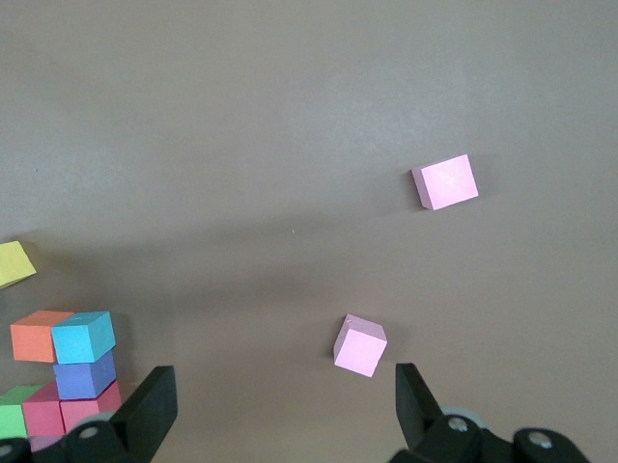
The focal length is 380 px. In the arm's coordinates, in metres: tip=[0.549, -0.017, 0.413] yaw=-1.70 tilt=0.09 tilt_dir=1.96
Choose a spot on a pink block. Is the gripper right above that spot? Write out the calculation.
Pink block: at (445, 183)
Spot straight below the gripper: (321, 229)
Gap right in the picture ≈ 0.167 m
Gap up in the picture ≈ 0.070 m
Picture right, in the arm's axes = (cos(yaw), sin(yaw)) = (cos(-1.70), sin(-1.70)) = (-0.129, -0.992)
Picture up, in the arm's axes = (-sin(yaw), cos(yaw)) = (0.992, -0.129)
Move = gap right × picture right + gap up × picture up = 0.167 × (-0.129, -0.992) + 0.070 × (0.992, -0.129) = (0.048, -0.175) m
Goal = tip + move = (0.549, -0.017) + (0.048, -0.175) = (0.597, -0.192) m
Length of the move = √(0.048² + (-0.175)²) = 0.181 m
Lined up (within 0.02 m)? 0.181 ≥ 0.02, so no
